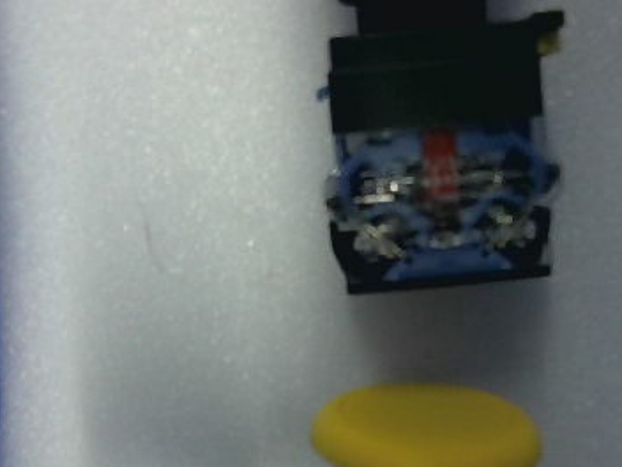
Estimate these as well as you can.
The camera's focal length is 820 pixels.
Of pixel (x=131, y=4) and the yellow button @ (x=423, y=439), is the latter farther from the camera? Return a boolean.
false
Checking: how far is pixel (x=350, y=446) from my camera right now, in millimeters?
135 millimeters
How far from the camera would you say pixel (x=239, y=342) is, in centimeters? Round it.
16 centimeters
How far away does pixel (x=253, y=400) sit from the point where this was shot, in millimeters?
160 millimeters
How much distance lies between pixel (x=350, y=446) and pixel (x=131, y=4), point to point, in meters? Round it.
0.09 meters
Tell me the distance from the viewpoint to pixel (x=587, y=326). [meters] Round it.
0.15 meters
